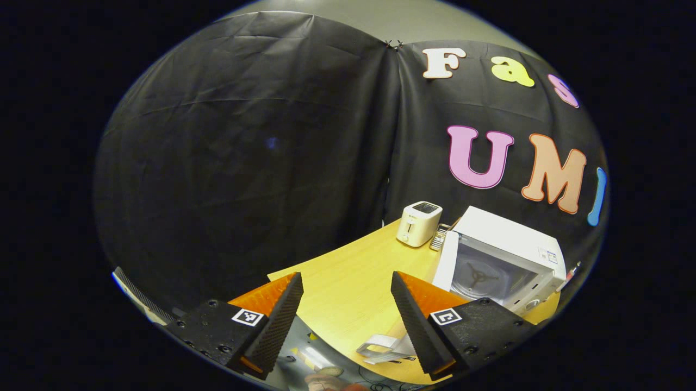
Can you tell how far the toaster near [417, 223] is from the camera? Approx. 60.5 cm.
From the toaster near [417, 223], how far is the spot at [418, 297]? Approx. 55.4 cm.
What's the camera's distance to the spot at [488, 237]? Approx. 29.5 cm.
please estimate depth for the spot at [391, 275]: Approx. 49.2 cm.
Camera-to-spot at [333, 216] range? Approx. 72.5 cm.
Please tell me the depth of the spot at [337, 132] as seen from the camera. Approx. 63.1 cm.
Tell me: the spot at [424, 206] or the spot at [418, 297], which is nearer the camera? The spot at [418, 297].
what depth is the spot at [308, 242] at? Approx. 68.5 cm.
